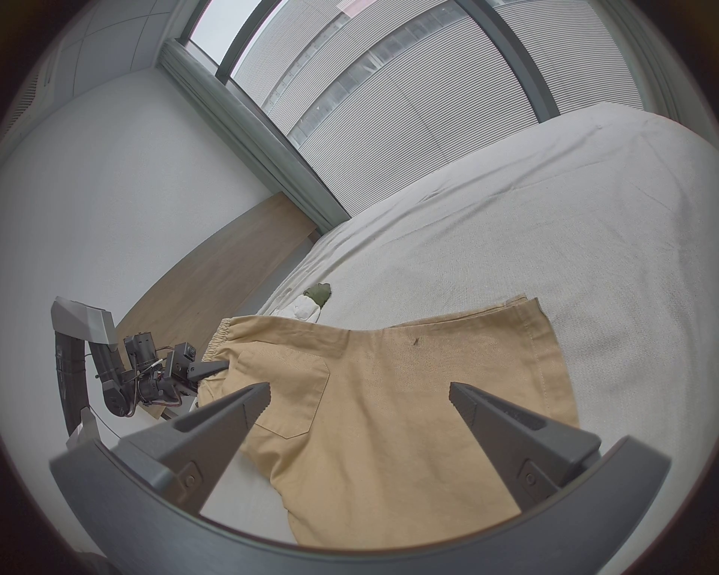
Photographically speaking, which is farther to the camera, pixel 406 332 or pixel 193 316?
pixel 193 316

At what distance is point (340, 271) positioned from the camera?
1.908 ft

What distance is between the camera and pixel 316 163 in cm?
117.4

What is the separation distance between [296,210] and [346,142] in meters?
0.592

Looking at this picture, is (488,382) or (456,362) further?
(456,362)

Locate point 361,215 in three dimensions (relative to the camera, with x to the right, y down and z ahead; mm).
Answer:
(17, -443, 1131)

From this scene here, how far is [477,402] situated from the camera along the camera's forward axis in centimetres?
6.3

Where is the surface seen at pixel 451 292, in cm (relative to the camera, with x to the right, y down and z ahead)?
(12.2, 0.5, 23.9)

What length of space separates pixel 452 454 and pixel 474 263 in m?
0.229

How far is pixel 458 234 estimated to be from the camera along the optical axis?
0.317 metres

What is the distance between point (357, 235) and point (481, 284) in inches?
24.79

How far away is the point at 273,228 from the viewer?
117.6cm

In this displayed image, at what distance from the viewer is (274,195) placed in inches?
49.13

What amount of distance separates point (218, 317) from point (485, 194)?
1.122 meters

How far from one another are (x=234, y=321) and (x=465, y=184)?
0.628m

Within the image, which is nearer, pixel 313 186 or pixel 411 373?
pixel 411 373

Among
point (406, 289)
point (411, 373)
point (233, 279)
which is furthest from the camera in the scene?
point (233, 279)

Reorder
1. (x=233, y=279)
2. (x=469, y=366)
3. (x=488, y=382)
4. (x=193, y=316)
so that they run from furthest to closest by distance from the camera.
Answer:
1. (x=233, y=279)
2. (x=193, y=316)
3. (x=469, y=366)
4. (x=488, y=382)

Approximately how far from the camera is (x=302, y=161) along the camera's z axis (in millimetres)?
1158

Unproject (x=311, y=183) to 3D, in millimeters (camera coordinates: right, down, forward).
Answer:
(-314, -696, 1176)

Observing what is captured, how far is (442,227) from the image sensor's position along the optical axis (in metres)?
0.372

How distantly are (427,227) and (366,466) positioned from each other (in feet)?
1.435

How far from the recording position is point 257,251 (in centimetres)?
105.7
